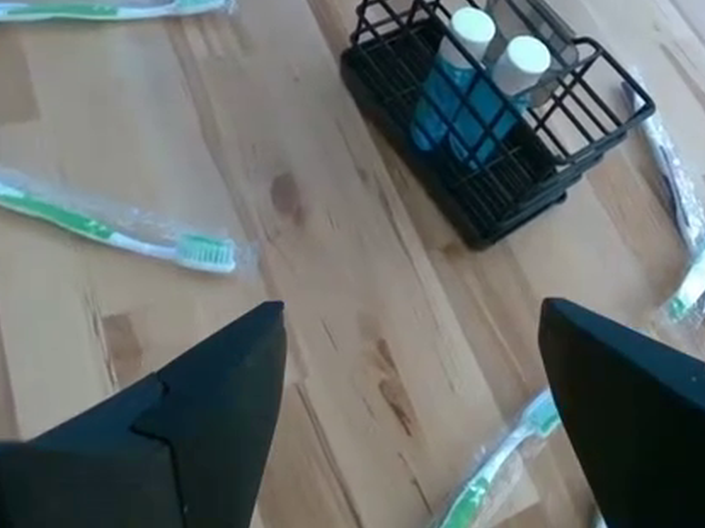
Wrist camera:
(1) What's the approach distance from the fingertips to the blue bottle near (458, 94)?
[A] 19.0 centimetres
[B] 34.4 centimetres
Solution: A
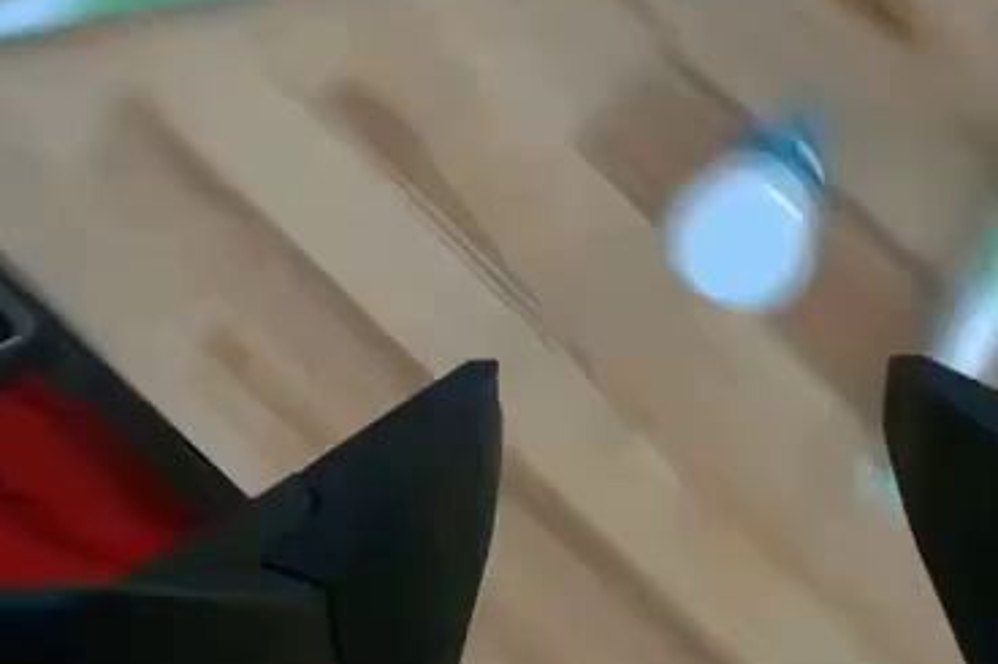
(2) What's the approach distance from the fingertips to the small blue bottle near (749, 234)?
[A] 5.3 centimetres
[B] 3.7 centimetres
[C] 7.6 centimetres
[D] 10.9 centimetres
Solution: B
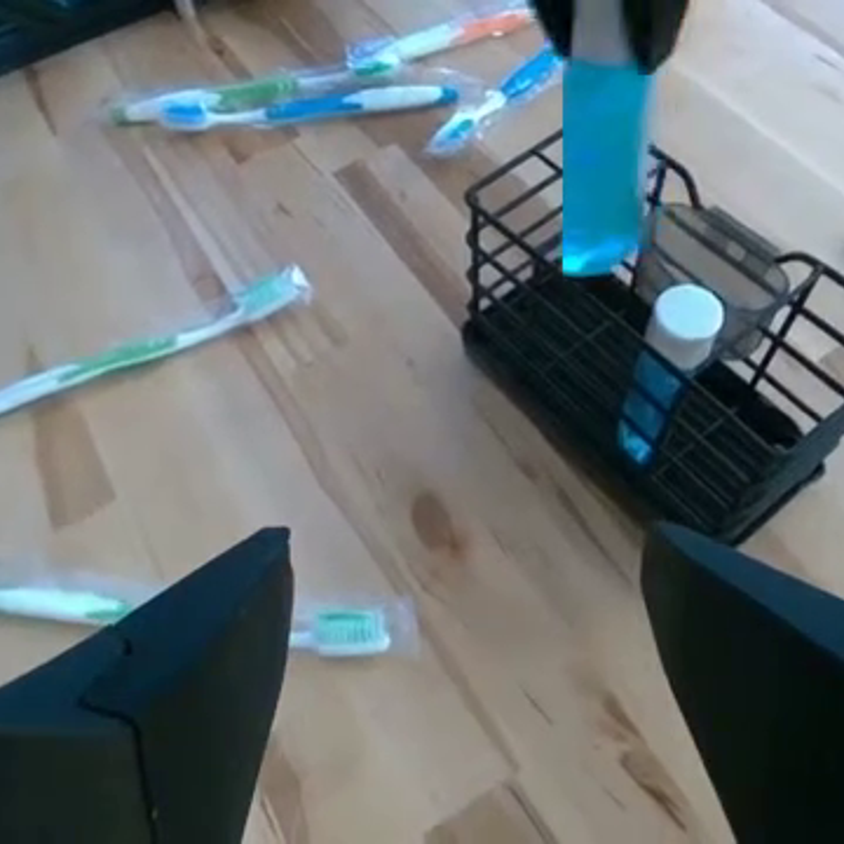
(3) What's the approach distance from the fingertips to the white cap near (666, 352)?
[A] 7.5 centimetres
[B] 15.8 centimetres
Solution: B
